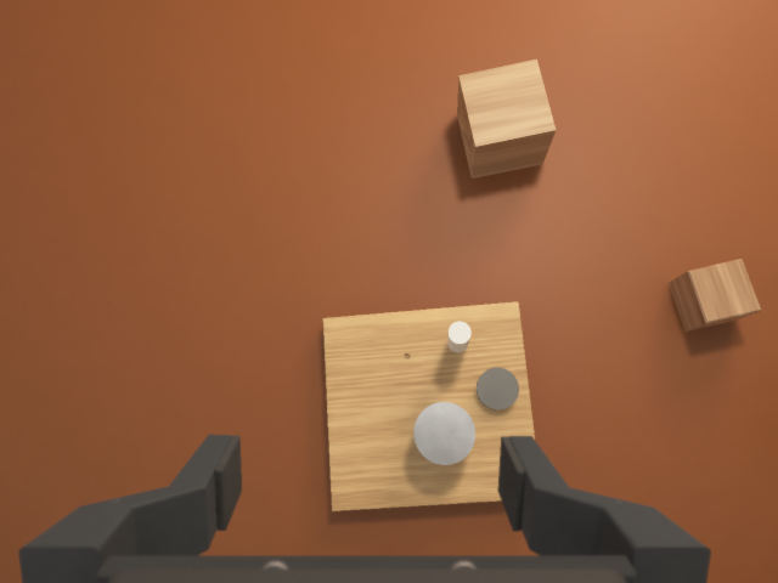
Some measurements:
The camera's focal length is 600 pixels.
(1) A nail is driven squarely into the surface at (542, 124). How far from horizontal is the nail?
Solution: 90°
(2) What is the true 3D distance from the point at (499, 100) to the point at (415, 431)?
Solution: 219 mm
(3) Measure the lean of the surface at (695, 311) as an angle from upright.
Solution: 1°
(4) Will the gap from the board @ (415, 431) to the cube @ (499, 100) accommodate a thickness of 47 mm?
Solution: Yes
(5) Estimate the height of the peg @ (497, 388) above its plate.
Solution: 6 mm
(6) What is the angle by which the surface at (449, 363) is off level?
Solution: 0°
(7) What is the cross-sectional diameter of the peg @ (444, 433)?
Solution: 36 mm
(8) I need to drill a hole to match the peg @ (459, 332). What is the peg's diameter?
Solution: 13 mm
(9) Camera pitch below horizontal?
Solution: 77°
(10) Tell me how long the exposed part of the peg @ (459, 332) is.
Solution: 45 mm
